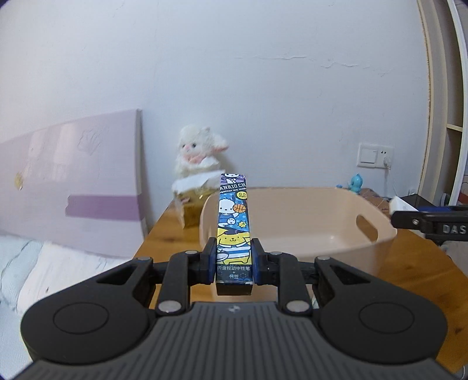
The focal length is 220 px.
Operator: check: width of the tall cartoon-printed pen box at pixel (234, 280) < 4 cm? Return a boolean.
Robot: True
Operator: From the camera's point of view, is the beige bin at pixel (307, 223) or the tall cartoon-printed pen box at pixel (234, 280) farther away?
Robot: The beige bin
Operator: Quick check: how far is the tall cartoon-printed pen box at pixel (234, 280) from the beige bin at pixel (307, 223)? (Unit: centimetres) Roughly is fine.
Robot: About 38 cm
